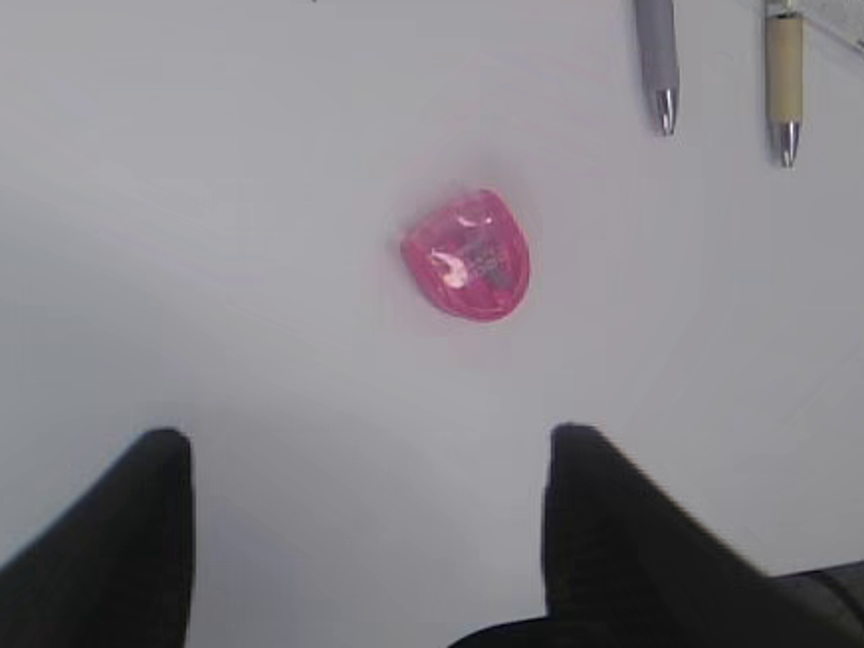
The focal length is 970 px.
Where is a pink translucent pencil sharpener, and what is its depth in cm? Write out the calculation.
Position in the image: (464, 254)
Opposite edges: (442, 209), (503, 315)
Span in the image = √((503 − 442)² + (315 − 209)²) = 122 px
Actual span ≈ 4.0 cm
Distance from the camera = focal length × actual span ÷ span in the image = 970 × 4.0 ÷ 122 = 31.8 cm
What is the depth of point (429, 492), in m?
0.334
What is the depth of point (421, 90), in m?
0.329
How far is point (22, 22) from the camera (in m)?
0.293
